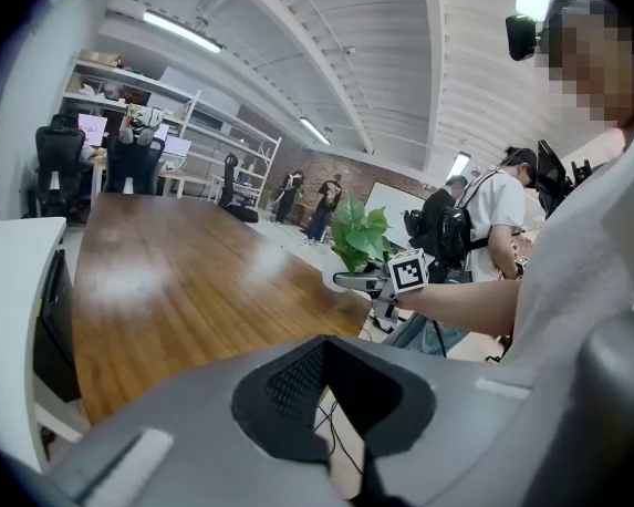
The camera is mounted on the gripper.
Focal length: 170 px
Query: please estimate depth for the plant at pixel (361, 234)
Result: 30.3 centimeters
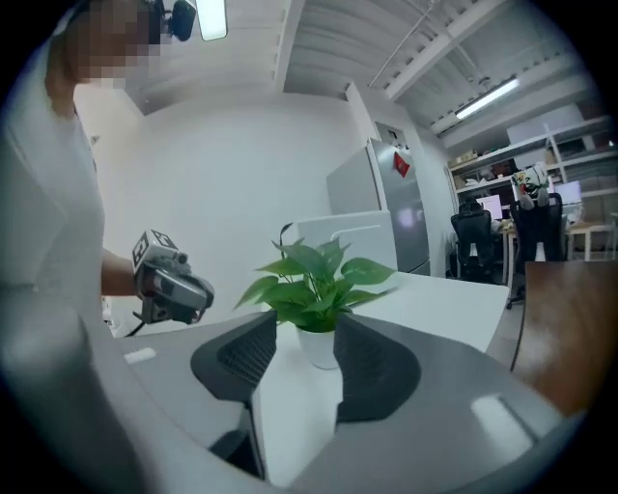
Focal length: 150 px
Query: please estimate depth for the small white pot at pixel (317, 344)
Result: 18.3 centimeters
